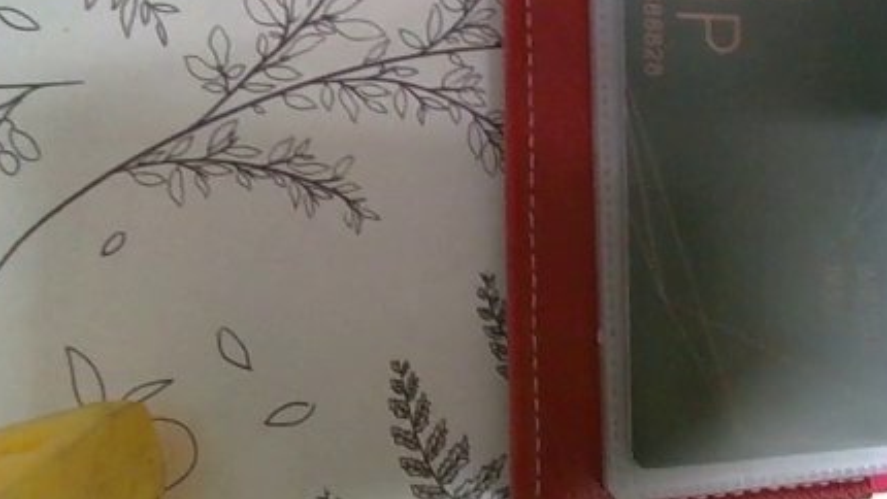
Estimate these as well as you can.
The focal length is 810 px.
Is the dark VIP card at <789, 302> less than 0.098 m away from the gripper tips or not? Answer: yes
